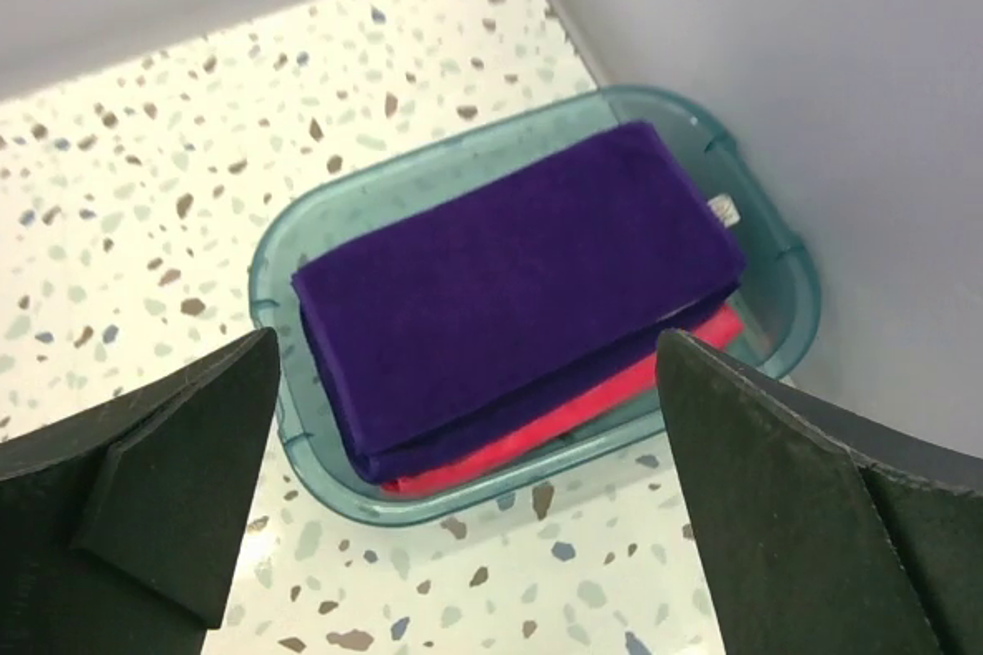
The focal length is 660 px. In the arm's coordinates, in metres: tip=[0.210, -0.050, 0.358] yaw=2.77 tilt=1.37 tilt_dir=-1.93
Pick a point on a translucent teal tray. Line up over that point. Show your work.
Translucent teal tray: at (778, 299)
Spot straight below the gripper: (516, 525)
Offset right in the image ≈ 0.185 m
Offset up in the image ≈ 0.134 m
Image right, in the arm's axes = (cos(yaw), sin(yaw)) = (cos(2.77), sin(2.77)) = (-0.932, 0.363)
Image up, in the arm's axes = (-sin(yaw), cos(yaw)) = (-0.363, -0.932)
Move = offset right × image right + offset up × image up = 0.185 × (-0.932, 0.363) + 0.134 × (-0.363, -0.932) = (-0.221, -0.058) m
New position = tip + move = (0.210, -0.050) + (-0.221, -0.058) = (-0.011, -0.108) m
Length of the move = √((-0.221)² + (-0.058)²) = 0.228 m
Lined up to begin with (within 0.02 m)? 0.228 ≥ 0.02, so no
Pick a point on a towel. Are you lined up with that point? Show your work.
Towel: at (456, 322)
Spot straight below the gripper: (516, 525)
Offset right in the image ≈ -0.035 m
Offset up in the image ≈ 0.124 m
Image right, in the arm's axes = (cos(yaw), sin(yaw)) = (cos(2.77), sin(2.77)) = (-0.932, 0.363)
Image up, in the arm's axes = (-sin(yaw), cos(yaw)) = (-0.363, -0.932)
Move = offset right × image right + offset up × image up = -0.035 × (-0.932, 0.363) + 0.124 × (-0.363, -0.932) = (-0.012, -0.128) m
New position = tip + move = (0.210, -0.050) + (-0.012, -0.128) = (0.198, -0.178) m
Length of the move = √((-0.012)² + (-0.128)²) = 0.129 m
Lined up (within 0.02 m)? 0.129 ≥ 0.02, so no
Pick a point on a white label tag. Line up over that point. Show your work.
White label tag: at (721, 206)
Spot straight below the gripper: (516, 525)
Offset right in the image ≈ 0.160 m
Offset up in the image ≈ 0.211 m
Image right, in the arm's axes = (cos(yaw), sin(yaw)) = (cos(2.77), sin(2.77)) = (-0.932, 0.363)
Image up, in the arm's axes = (-sin(yaw), cos(yaw)) = (-0.363, -0.932)
Move = offset right × image right + offset up × image up = 0.160 × (-0.932, 0.363) + 0.211 × (-0.363, -0.932) = (-0.226, -0.139) m
New position = tip + move = (0.210, -0.050) + (-0.226, -0.139) = (-0.016, -0.189) m
Length of the move = √((-0.226)² + (-0.139)²) = 0.265 m
Lined up to begin with (within 0.02 m)? 0.265 ≥ 0.02, so no
